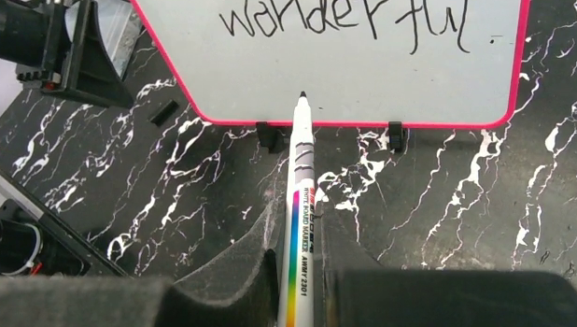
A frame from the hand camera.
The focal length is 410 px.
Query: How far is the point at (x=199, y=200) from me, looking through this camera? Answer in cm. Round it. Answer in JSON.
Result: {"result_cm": 49}
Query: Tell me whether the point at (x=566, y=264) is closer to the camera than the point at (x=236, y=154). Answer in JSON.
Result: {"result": true}
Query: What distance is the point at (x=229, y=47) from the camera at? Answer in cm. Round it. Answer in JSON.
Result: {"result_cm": 41}
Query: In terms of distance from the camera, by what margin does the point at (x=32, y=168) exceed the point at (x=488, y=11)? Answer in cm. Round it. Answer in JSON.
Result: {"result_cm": 33}
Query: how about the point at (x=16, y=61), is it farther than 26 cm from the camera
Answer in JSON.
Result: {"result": true}
